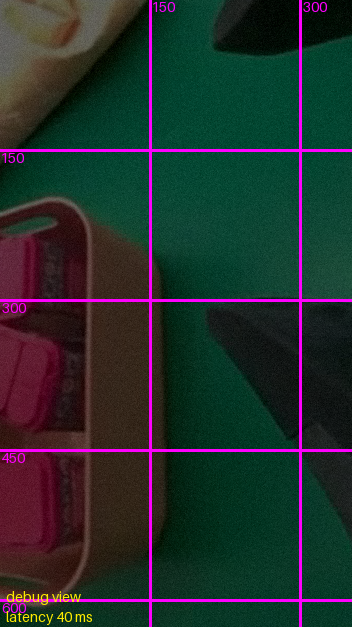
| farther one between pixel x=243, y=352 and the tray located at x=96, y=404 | the tray located at x=96, y=404 |
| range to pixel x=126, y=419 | 36.1 cm |
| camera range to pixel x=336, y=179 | 35.1 cm |
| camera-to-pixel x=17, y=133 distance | 49.5 cm |
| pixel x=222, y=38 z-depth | 9.6 cm |
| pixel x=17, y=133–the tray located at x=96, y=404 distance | 25.4 cm |
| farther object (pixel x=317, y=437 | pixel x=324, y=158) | pixel x=324, y=158 |
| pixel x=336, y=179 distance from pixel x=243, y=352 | 28.0 cm |
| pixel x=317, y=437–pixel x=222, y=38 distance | 5.9 cm |
